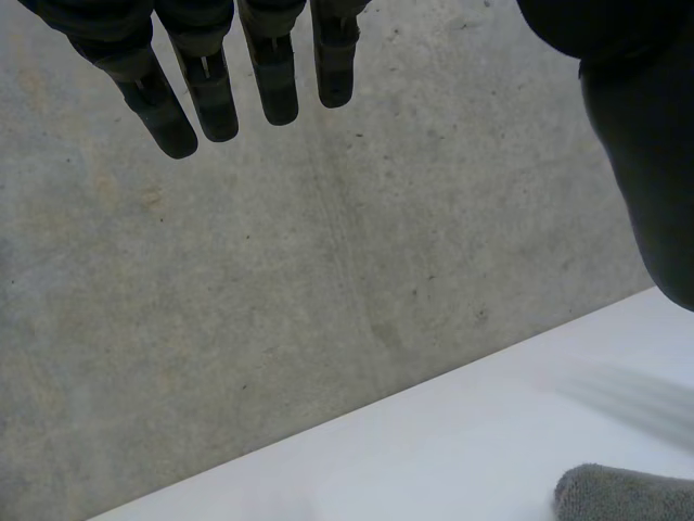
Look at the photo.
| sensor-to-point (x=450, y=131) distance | 724 mm |
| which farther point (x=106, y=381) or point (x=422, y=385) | Point (x=422, y=385) |
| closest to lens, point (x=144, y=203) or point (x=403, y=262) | Point (x=144, y=203) |
